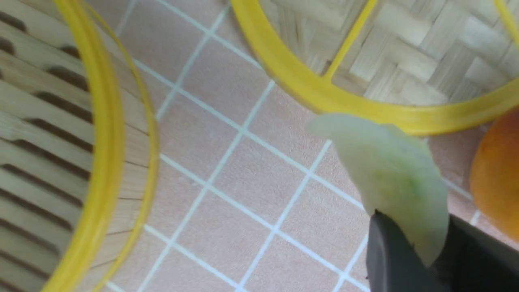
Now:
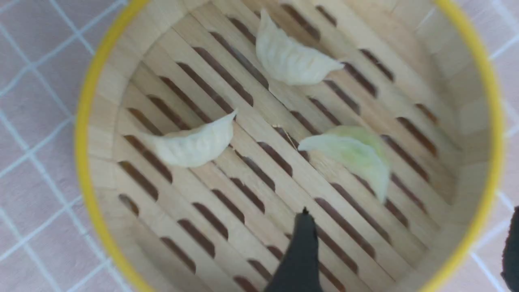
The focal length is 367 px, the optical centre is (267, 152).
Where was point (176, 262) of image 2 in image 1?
out of view
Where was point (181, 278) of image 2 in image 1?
out of view
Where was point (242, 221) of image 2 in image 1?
out of view
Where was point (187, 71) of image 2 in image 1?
out of view
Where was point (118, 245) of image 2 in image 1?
out of view
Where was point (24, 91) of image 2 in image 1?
out of view
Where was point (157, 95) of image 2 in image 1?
out of view
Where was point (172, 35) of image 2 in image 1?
out of view
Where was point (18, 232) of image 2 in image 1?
out of view
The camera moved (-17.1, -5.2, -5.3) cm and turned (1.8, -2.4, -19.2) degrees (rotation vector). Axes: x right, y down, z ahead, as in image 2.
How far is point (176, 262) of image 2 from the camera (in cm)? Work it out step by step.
Same point in image 1: out of view, so can't triangulate
Depth by eye ≈ 25.2 cm
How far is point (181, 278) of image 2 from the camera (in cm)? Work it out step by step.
Same point in image 1: out of view, so can't triangulate
Depth by eye ≈ 25.0 cm
